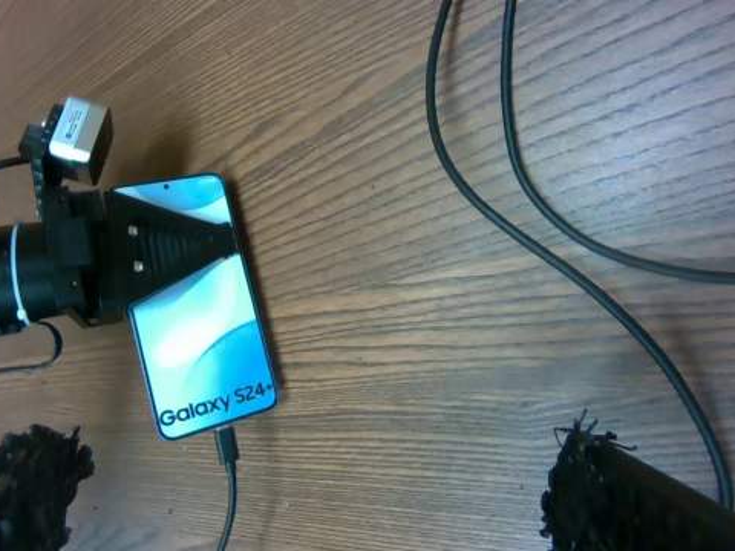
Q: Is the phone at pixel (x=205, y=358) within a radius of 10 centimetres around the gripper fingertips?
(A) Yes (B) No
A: (B) No
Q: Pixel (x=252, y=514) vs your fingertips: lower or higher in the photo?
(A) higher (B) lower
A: (B) lower
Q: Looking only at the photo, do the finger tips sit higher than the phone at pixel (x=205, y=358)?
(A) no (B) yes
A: (A) no
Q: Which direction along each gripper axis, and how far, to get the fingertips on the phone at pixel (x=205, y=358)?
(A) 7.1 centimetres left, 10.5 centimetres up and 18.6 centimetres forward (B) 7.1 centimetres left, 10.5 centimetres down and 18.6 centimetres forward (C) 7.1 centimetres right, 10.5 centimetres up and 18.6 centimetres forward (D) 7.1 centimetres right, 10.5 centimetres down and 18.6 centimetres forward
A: (B) 7.1 centimetres left, 10.5 centimetres down and 18.6 centimetres forward
